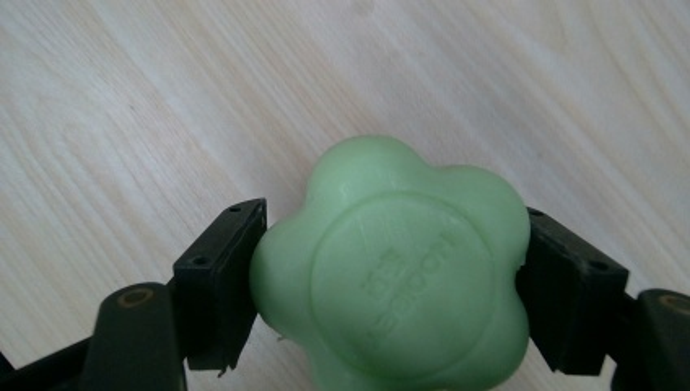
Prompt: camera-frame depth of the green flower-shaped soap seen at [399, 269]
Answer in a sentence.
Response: The green flower-shaped soap seen at [399, 269] is at a depth of 68 millimeters.

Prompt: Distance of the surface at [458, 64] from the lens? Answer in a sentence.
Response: The camera depth at the surface at [458, 64] is 133 millimeters.

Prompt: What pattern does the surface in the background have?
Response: Pale diagonal wood grain

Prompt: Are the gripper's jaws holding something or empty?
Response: The jaws are closed around an object, with one on each side of it.

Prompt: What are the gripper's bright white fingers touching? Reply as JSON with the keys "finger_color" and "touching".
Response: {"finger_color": "black, not white", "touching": "a green object with rounded lobes"}

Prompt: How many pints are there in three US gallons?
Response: 24 pints

